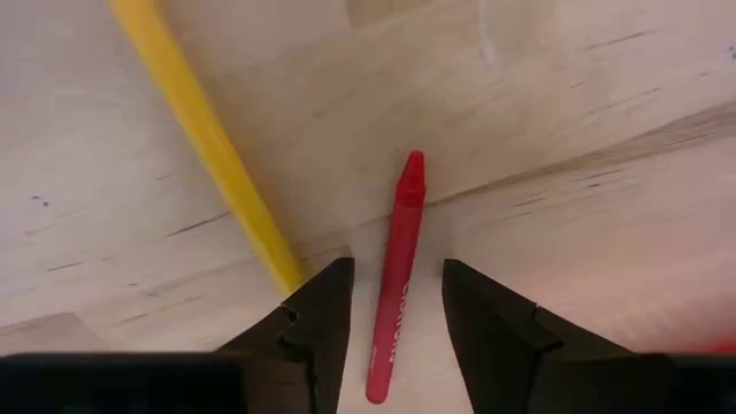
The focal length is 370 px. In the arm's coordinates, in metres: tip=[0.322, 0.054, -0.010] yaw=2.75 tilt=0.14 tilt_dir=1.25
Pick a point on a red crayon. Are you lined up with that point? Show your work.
Red crayon: pixel (409, 188)
Where the gripper would land: (400, 274)
Offset right in the image ≈ 0.000 m
Offset up in the image ≈ 0.029 m
Image right, in the arm's axes = (cos(yaw), sin(yaw)) = (cos(2.75), sin(2.75)) = (-0.924, 0.382)
Image up, in the arm's axes = (-sin(yaw), cos(yaw)) = (-0.382, -0.924)
Move = offset right × image right + offset up × image up = 0.000 × (-0.924, 0.382) + 0.029 × (-0.382, -0.924) = (-0.011, -0.027) m
Goal = tip + move = (0.322, 0.054) + (-0.011, -0.027) = (0.311, 0.027) m
Length of the move = √((-0.011)² + (-0.027)²) = 0.029 m
Lined up (within 0.02 m)? 0.029 ≥ 0.02, so no
